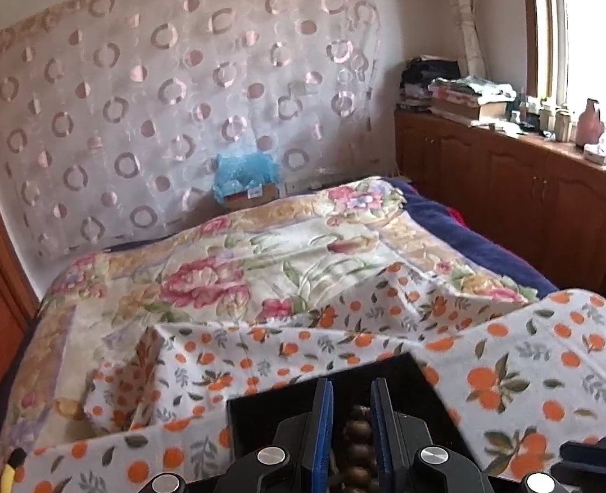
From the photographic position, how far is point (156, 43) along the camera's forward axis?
149.8cm

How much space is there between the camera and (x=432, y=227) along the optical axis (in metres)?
1.100

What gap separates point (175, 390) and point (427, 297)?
0.472 metres

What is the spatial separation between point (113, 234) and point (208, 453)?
1941 millimetres

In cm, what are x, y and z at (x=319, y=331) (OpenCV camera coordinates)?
(2.6, 14.2, 56.9)

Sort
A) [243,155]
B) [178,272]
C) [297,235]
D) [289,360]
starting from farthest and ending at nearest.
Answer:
[243,155] → [297,235] → [178,272] → [289,360]

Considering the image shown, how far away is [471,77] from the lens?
5.282 ft

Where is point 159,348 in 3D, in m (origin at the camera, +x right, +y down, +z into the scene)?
(-0.254, 0.165, 0.547)

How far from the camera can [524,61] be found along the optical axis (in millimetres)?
1403

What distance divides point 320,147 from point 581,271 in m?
1.537

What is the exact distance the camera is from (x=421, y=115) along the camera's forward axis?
72.51 inches

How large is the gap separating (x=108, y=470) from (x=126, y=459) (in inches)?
0.83

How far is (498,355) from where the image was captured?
0.260 m

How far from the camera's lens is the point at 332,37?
1745 millimetres

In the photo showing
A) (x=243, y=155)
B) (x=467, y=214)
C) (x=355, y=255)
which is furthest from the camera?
(x=243, y=155)

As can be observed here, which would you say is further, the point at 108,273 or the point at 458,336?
the point at 108,273

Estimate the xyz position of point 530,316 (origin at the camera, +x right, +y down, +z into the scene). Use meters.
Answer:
(0.232, 0.064, 0.293)

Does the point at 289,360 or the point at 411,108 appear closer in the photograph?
the point at 289,360

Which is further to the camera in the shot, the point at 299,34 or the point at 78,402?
the point at 299,34

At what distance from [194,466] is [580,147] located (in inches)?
67.45

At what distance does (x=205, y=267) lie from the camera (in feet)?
3.489

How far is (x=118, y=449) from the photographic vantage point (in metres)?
0.230

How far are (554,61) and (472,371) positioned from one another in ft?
6.426
